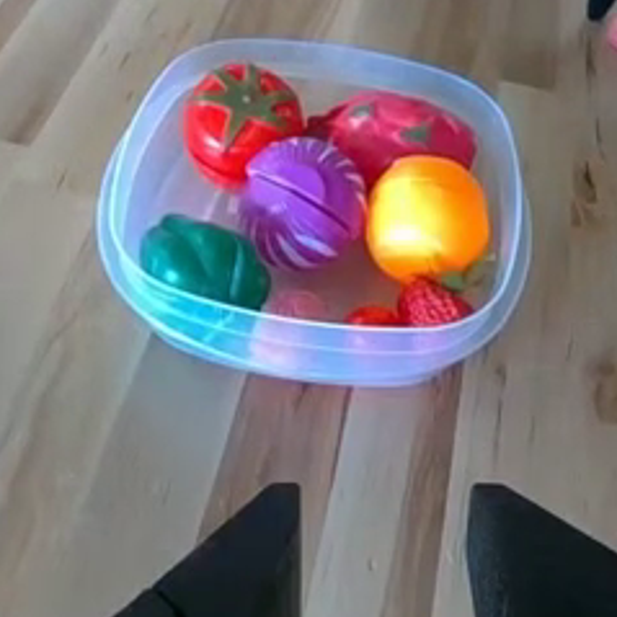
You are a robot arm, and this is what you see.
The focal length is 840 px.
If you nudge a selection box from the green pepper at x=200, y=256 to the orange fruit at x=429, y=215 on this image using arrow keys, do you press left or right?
Right.
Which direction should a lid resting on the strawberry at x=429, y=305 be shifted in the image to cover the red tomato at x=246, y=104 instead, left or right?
Left.
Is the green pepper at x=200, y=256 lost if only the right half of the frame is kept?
Yes.
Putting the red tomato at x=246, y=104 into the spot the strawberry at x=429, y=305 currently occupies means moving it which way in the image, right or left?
Right.
